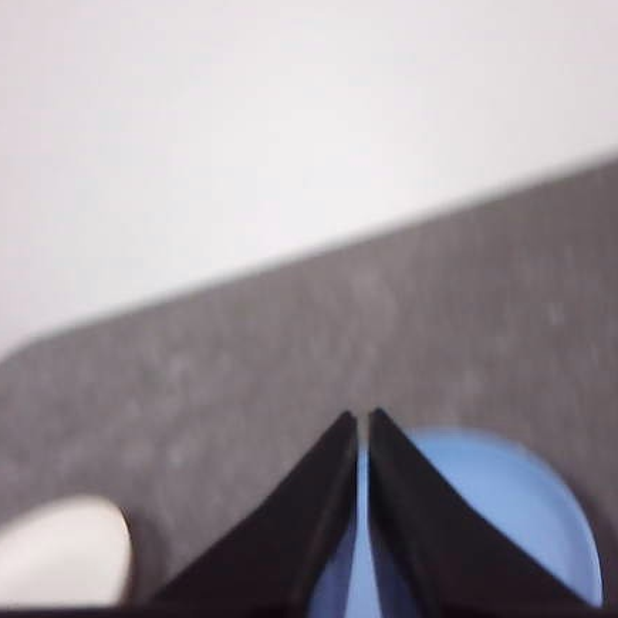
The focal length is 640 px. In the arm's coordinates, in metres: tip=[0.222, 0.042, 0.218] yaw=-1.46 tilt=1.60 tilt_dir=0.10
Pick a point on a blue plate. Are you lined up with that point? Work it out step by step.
Blue plate: pixel (519, 507)
Where the gripper would land if it went straight down: below the image
Error right in the image: about 0.010 m
Error up in the image: about 0.167 m
Image right, in the arm's axes = (cos(yaw), sin(yaw)) = (cos(-1.46), sin(-1.46)) = (0.111, -0.994)
Image up, in the arm's axes = (-sin(yaw), cos(yaw)) = (0.994, 0.111)
Move = error right * image right + error up * image up = 0.010 * (0.111, -0.994) + 0.167 * (0.994, 0.111) = (0.167, 0.009) m
Goal = tip + move = (0.222, 0.042) + (0.167, 0.009) = (0.389, 0.051) m
Distance to move = sqrt(0.167^2 + 0.009^2) = 0.167 m
Lined up (within 0.02 m)? 0.167 >= 0.02, so no
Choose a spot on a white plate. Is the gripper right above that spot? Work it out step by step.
White plate: pixel (36, 557)
Where the gripper would land if it went straight down: below the image
Error right in the image: about -0.325 m
Error up in the image: about 0.261 m
Image right, in the arm's axes = (cos(yaw), sin(yaw)) = (cos(-1.46), sin(-1.46)) = (0.111, -0.994)
Image up, in the arm's axes = (-sin(yaw), cos(yaw)) = (0.994, 0.111)
Move = error right * image right + error up * image up = -0.325 * (0.111, -0.994) + 0.261 * (0.994, 0.111) = (0.223, 0.352) m
Goal = tip + move = (0.222, 0.042) + (0.223, 0.352) = (0.445, 0.394) m
Distance to move = sqrt(0.223^2 + 0.352^2) = 0.417 m
Lined up (within 0.02 m)? 0.417 >= 0.02, so no
